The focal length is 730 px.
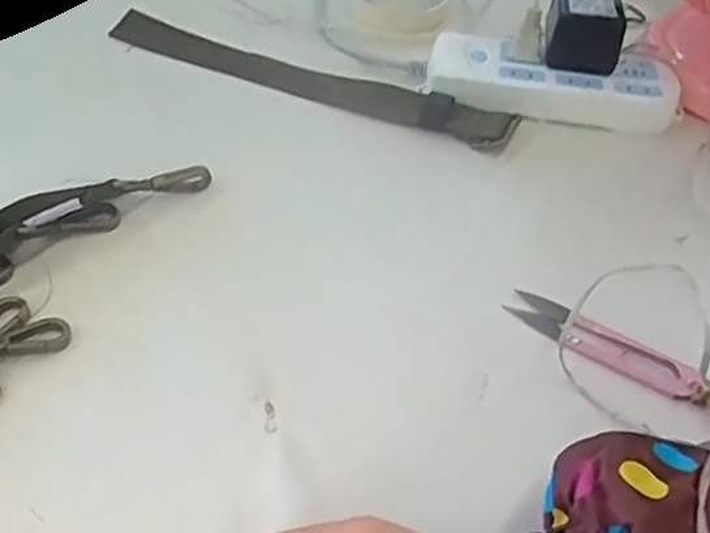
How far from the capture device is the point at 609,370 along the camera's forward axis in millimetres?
374

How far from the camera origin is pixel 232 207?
1.518 ft

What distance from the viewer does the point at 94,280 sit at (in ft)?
1.324

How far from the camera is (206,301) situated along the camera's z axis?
412 mm

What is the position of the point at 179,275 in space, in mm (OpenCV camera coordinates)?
(-101, 5, 421)

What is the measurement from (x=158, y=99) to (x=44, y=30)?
0.428 feet

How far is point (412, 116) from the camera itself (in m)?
0.531

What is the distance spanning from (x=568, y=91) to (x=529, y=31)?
0.058 metres

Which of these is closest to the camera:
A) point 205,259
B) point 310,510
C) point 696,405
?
point 310,510

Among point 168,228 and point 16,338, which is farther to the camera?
point 168,228

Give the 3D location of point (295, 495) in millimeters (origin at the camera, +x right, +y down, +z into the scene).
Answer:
(-26, 99, 317)

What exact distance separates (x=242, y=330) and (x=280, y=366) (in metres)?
0.033

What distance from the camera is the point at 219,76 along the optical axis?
1.827 feet

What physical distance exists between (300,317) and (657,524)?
0.233 meters

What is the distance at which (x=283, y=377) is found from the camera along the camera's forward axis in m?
0.372

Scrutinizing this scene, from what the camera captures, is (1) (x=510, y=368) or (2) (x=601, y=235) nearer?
(1) (x=510, y=368)

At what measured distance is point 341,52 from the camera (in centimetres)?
60.8

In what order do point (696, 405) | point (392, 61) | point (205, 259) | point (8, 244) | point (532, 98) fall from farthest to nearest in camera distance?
point (392, 61), point (532, 98), point (205, 259), point (8, 244), point (696, 405)

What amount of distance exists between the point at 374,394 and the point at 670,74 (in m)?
0.359

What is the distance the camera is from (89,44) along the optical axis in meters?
0.579

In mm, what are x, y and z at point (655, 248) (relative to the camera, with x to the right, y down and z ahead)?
(188, -11, 455)

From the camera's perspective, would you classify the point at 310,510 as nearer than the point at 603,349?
Yes

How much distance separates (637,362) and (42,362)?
0.983ft
